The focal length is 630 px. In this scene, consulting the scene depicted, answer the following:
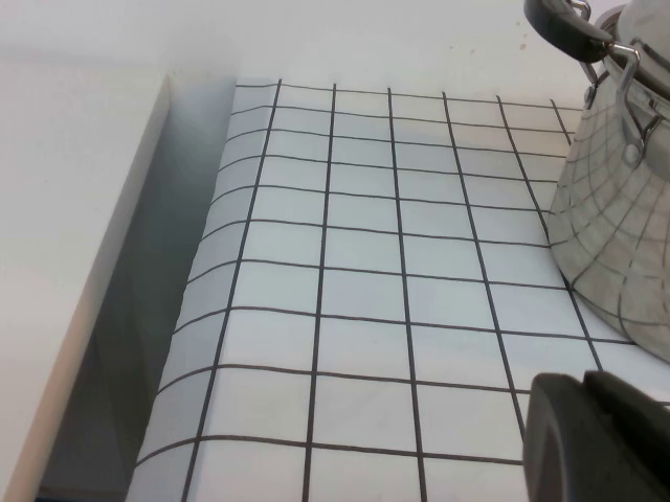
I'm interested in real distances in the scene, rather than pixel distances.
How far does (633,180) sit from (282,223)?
21.0cm

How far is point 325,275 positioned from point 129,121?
0.234 meters

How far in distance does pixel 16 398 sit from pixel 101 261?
4.36 inches

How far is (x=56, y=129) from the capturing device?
50.0cm

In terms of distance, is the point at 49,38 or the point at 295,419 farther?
the point at 49,38

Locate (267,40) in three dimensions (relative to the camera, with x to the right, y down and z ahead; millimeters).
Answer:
(-56, -193, 558)

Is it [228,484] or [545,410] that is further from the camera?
[228,484]

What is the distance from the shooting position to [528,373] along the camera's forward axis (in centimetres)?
35.0

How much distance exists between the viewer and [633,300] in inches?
14.14

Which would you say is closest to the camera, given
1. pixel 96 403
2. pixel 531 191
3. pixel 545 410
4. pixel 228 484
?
pixel 545 410

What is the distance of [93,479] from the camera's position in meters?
0.916

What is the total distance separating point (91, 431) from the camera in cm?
82.3

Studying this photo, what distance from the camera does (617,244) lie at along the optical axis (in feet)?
1.187

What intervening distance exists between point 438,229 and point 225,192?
6.18 inches

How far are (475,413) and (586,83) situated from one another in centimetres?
37.7

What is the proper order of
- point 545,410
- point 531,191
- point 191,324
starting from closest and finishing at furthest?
1. point 545,410
2. point 191,324
3. point 531,191

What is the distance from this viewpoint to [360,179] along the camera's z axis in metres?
0.468

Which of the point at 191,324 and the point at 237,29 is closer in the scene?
the point at 191,324

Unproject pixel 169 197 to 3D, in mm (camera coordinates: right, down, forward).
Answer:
(-172, -66, 669)

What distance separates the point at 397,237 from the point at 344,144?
11.8cm

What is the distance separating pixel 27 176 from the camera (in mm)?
451

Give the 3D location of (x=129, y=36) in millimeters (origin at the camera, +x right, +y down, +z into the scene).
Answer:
(-178, -197, 561)

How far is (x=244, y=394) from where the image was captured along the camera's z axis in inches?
12.42
